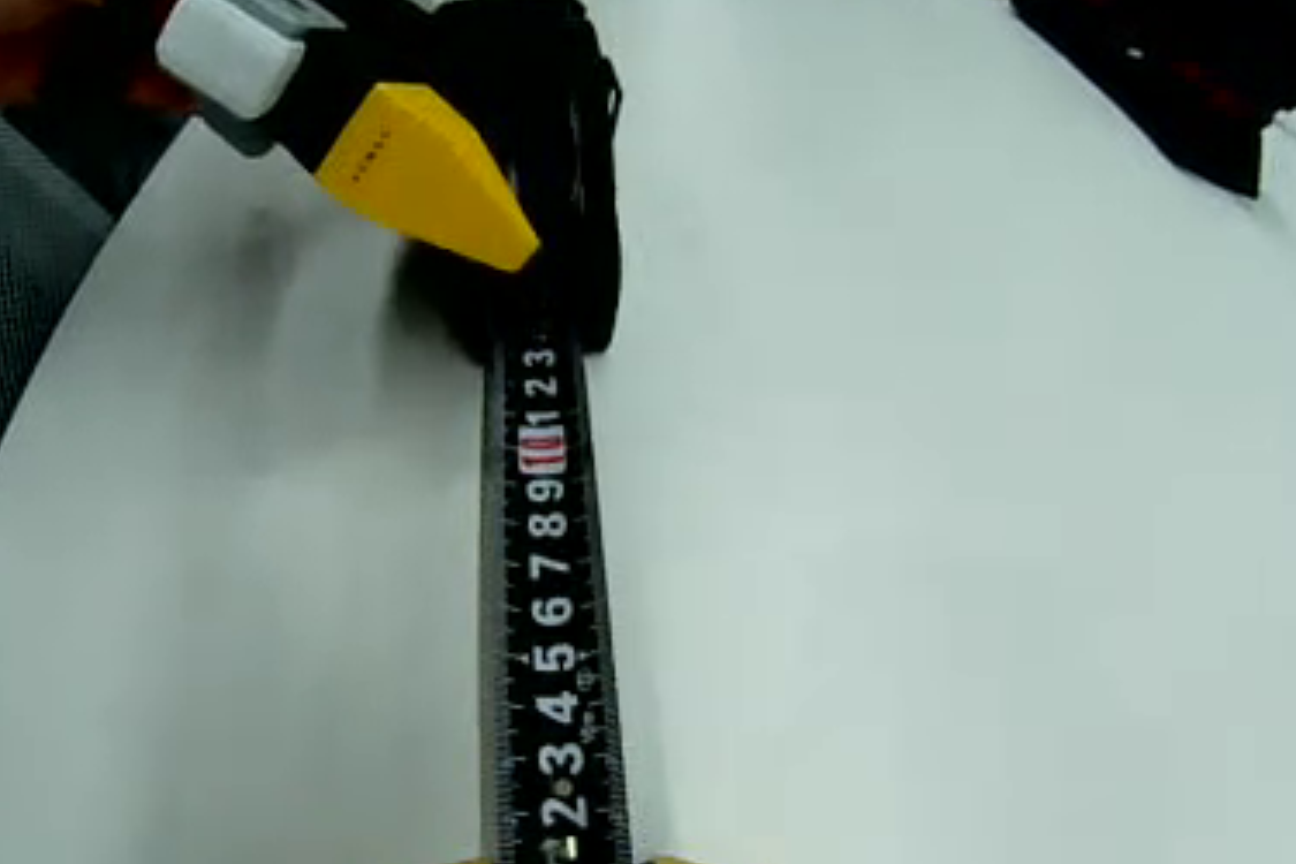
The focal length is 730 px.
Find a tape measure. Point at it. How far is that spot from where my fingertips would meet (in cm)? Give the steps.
Where the fingertips would meet: pixel (595, 833), depth ≈ 12.5 cm
Tape measure: pixel (558, 831), depth ≈ 11.1 cm
Ahead = object depth − fingertip depth = 11.1 − 12.5 = -1.4 cm
Right of the fingertips ≈ -0.7 cm
Down from the fingertips ≈ -0.8 cm
Distance = √(ahead² + right² + down²) = √((-1.4)² + (-0.7)² + (-0.8)²) = 1.8 cm
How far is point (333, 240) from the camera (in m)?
0.226
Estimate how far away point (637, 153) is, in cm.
24.0
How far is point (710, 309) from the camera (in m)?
0.199
